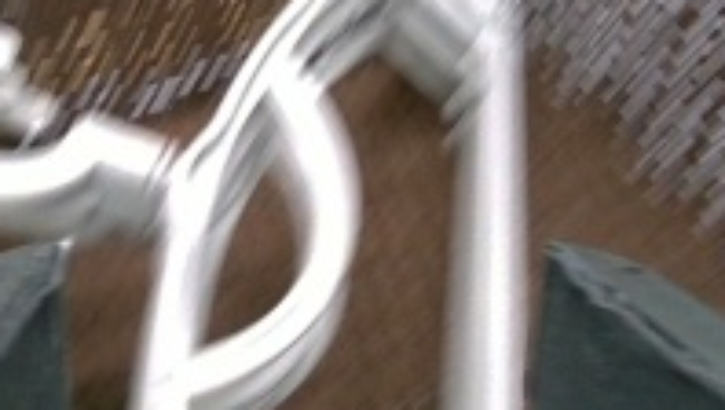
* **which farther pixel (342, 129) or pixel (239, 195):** Pixel (342, 129)
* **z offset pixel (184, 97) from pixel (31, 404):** 28.9 centimeters
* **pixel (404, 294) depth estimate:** 30.0 centimeters
